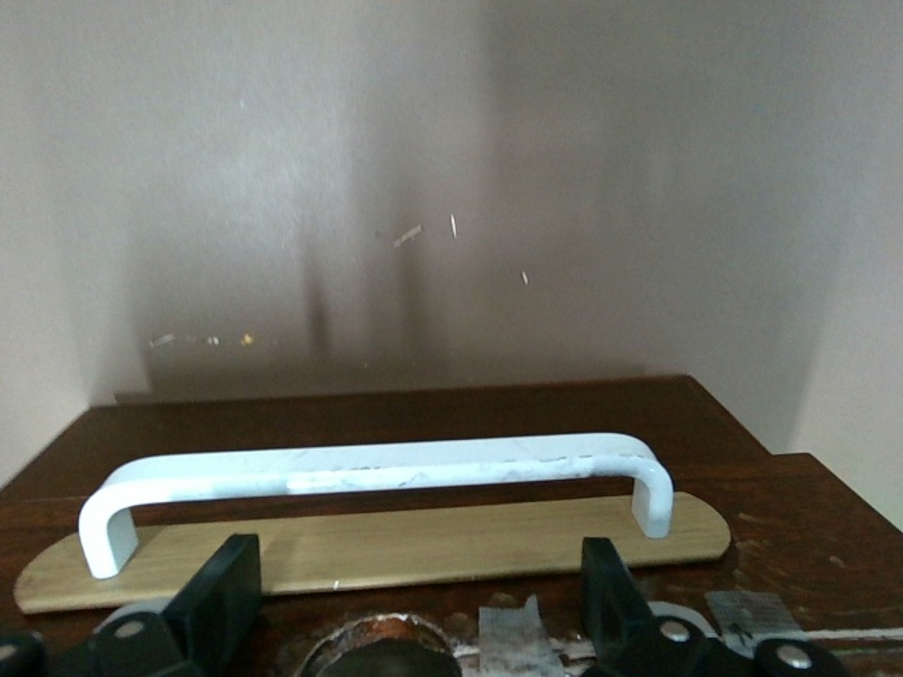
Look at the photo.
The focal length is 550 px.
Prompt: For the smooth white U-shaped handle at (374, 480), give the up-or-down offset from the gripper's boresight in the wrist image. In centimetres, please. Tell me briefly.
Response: That's 2.8 cm up, gripper frame.

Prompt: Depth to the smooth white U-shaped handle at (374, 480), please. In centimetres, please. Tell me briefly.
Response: Roughly 14.5 cm from the viewpoint.

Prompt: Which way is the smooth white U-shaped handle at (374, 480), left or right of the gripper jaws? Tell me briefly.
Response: Left for the smooth white U-shaped handle at (374, 480).

